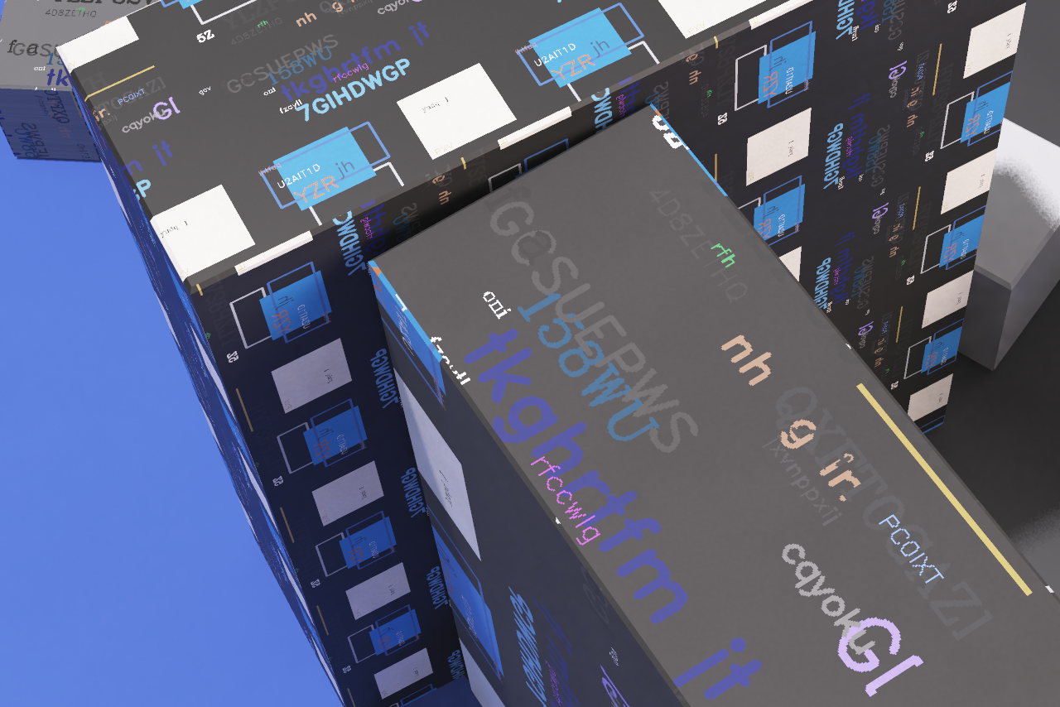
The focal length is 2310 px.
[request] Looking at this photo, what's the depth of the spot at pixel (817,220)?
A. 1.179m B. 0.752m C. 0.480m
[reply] C
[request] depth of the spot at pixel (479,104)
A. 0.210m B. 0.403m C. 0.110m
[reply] B
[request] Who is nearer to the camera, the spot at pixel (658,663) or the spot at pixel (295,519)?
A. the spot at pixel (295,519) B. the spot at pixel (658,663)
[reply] B
